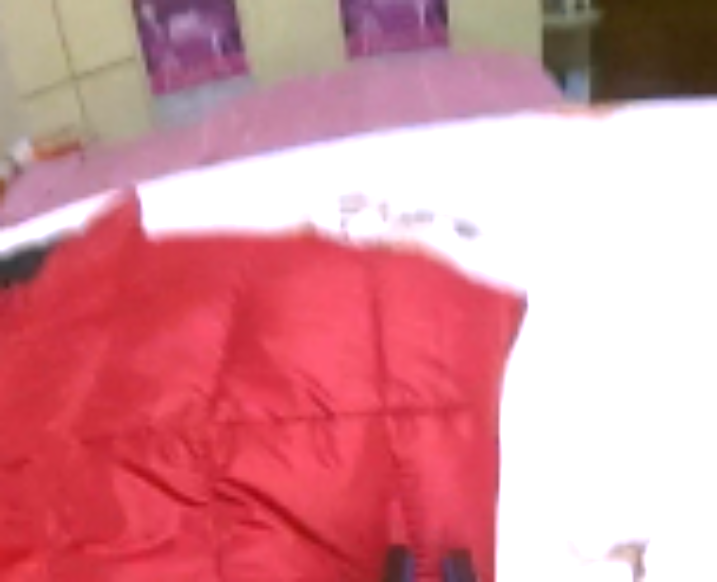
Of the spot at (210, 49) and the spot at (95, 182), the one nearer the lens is the spot at (95, 182).
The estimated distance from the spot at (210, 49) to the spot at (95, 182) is 0.785 meters.
